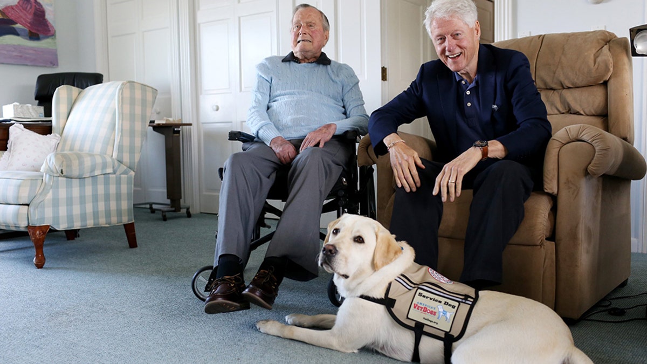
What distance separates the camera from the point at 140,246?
3.01 m

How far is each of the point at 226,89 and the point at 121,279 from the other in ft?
7.44

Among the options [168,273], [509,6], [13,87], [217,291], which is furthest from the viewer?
[13,87]

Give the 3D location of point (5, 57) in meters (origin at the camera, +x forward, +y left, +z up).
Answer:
(4.47, 2.69, 1.05)

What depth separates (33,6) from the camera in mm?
4664

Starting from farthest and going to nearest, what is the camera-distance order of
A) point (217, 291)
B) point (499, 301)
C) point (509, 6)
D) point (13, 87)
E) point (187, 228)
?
point (13, 87)
point (187, 228)
point (509, 6)
point (217, 291)
point (499, 301)

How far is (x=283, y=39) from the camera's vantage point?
3844mm

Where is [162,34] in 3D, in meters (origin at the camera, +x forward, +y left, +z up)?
(4.52, 1.38, 1.26)

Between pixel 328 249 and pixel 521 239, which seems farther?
pixel 521 239

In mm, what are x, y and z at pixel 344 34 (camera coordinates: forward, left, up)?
(3553, -143, 989)

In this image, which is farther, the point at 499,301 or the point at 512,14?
the point at 512,14

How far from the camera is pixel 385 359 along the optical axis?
1341 millimetres

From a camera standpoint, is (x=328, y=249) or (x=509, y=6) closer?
(x=328, y=249)

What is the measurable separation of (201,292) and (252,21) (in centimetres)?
259

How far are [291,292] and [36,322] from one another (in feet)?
2.82

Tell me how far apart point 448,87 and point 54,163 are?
6.18ft

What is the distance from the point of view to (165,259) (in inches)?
104

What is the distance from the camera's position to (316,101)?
226 centimetres

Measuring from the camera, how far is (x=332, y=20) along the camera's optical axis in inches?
142

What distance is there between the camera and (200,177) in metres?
4.45

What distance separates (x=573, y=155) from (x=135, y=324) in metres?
1.44

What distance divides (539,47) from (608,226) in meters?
0.83

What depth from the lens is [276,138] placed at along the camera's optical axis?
206cm
